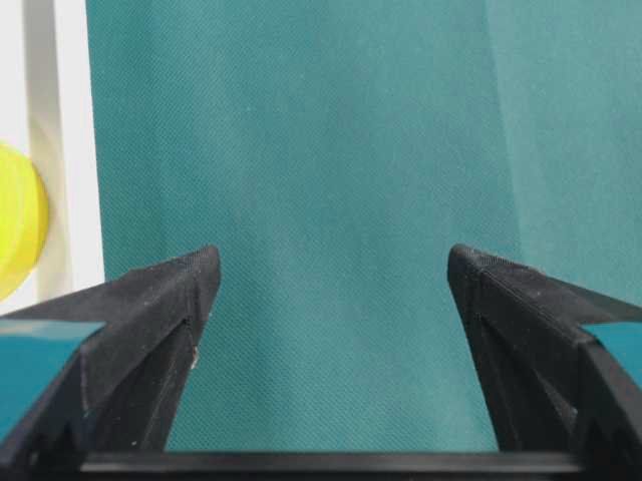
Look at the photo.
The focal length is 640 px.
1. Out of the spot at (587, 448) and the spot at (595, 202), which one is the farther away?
The spot at (595, 202).
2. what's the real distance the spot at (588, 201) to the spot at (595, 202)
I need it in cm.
0.3 centimeters.
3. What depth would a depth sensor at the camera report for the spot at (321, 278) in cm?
24.6 centimeters.
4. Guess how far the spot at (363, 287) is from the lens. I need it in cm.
24.5 centimeters.
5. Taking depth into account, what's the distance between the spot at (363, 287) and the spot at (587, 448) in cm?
15.6 centimeters.
